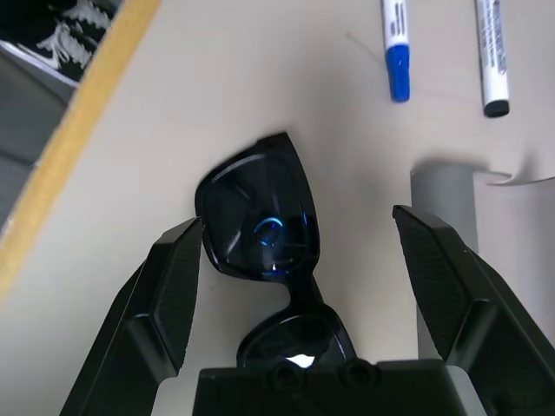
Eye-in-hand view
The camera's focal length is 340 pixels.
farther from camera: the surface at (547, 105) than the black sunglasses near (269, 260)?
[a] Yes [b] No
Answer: [a] Yes
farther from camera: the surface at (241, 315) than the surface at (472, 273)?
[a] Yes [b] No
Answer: [a] Yes
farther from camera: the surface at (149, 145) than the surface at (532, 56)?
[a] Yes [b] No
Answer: [b] No
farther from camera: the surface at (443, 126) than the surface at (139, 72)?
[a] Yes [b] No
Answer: [a] Yes
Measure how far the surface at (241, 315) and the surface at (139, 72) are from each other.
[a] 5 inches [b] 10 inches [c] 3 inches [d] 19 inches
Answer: [a] 5 inches
